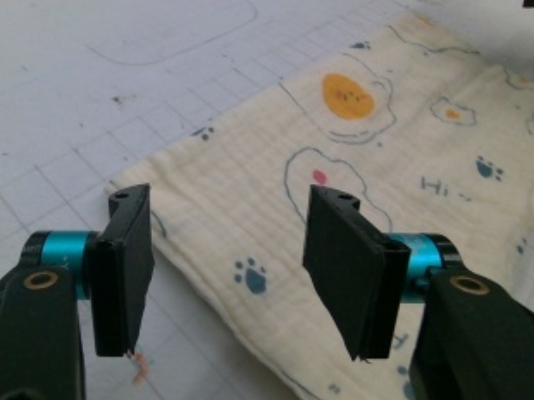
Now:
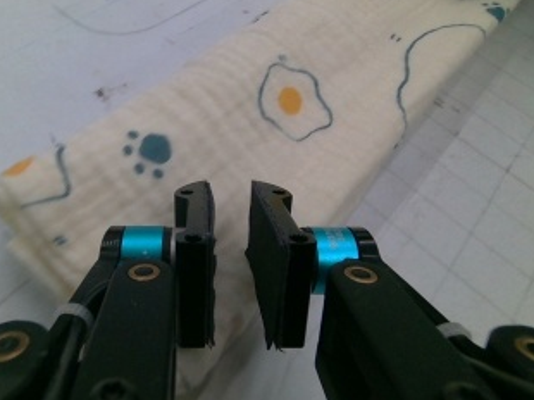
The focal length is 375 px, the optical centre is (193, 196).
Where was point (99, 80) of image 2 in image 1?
[116, 91]
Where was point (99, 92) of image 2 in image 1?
[115, 99]
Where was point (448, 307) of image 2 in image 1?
hidden
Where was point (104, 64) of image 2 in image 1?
[120, 82]
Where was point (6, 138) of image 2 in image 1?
[48, 122]
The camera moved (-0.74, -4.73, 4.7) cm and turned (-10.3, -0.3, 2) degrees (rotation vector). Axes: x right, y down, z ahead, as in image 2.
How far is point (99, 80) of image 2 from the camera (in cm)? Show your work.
Same point in image 1: (116, 91)
Lens distortion: small
With the camera's turn undone = (116, 91) rotated by (10.3, 0.3, -2) degrees = (108, 17)
Disparity in y = 17 - 80 = -63 px
Pixels from centre = 17 - 196 = -179 px
Depth = (focal length · move down - pixels from centre · move ahead) / disparity = (375 · (-4.73) - (-179) · 4.7) / (-63) = (-1773.75 - (-841.3)) / (-63) = -932.45 / (-63) = 14.8 cm
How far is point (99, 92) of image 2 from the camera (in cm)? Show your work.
Same point in image 1: (115, 99)
Lens distortion: small
With the camera's turn undone = (115, 99) rotated by (10.3, 0.3, -2) degrees = (107, 26)
Disparity in y = 26 - 92 = -66 px
Pixels from centre = 26 - 196 = -170 px
Depth = (focal length · move down - pixels from centre · move ahead) / disparity = (375 · (-4.73) - (-170) · 4.7) / (-66) = (-1773.75 - (-799)) / (-66) = -974.75 / (-66) = 14.8 cm
